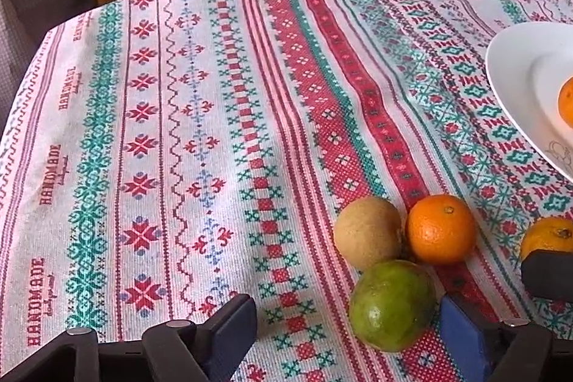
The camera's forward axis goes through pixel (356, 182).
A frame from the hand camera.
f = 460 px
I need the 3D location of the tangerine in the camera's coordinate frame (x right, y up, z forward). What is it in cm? (3.4, -1.4, 17.3)
